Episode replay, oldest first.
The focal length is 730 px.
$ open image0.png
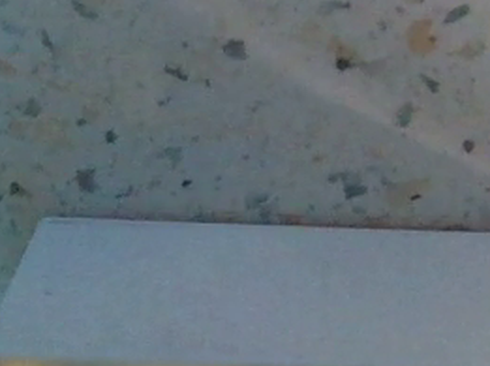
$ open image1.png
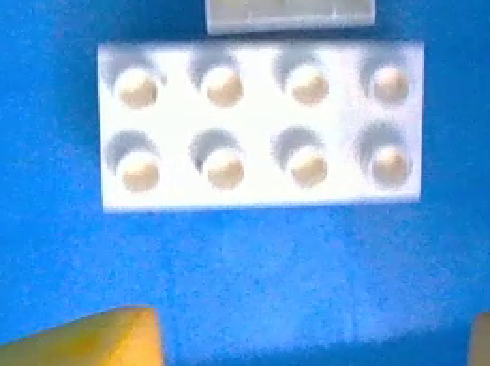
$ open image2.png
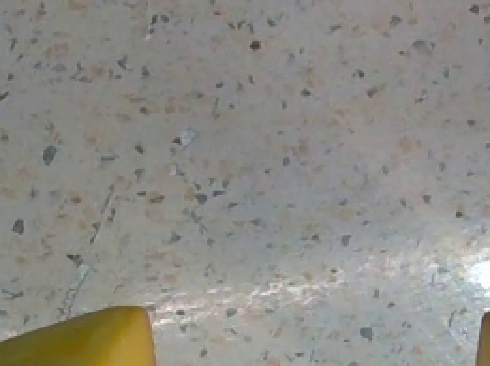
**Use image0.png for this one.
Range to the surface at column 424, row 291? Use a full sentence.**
The depth of the surface at column 424, row 291 is 3.0 in.

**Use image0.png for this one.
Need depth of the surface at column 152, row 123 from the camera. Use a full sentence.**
Judging by eye, the surface at column 152, row 123 is 3.1 in from the camera.

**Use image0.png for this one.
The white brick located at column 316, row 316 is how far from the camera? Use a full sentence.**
Measured from the camera, the white brick located at column 316, row 316 is 2.9 in away.

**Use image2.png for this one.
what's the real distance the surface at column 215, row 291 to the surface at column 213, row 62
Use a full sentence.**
The 3D distance between the surface at column 215, row 291 and the surface at column 213, row 62 comes to 2.3 in.

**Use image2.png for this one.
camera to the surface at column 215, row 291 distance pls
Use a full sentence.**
Looking through the camera, the surface at column 215, row 291 is about 7.6 in away.

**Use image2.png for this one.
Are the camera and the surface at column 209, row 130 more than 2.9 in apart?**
Yes

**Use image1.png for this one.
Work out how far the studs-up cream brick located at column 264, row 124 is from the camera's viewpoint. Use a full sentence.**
Measured from the camera, the studs-up cream brick located at column 264, row 124 is 5.6 in away.

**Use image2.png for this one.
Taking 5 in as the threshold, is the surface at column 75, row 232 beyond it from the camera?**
Yes

